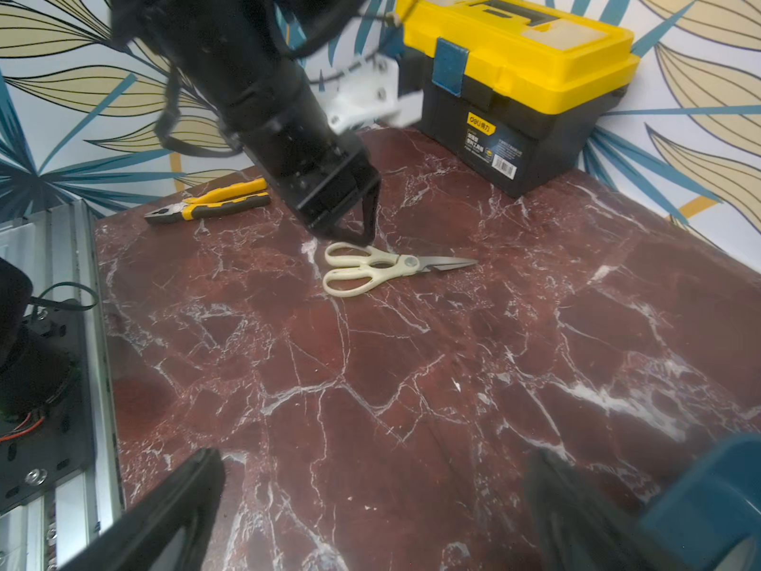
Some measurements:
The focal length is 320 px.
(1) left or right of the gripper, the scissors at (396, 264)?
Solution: right
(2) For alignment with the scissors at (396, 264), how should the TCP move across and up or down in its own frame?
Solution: 1.1 inches right, 2.9 inches down
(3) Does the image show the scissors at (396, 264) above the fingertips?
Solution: yes
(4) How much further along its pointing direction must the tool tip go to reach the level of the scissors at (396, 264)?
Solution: 12.1 inches
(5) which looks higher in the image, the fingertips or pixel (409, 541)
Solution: the fingertips
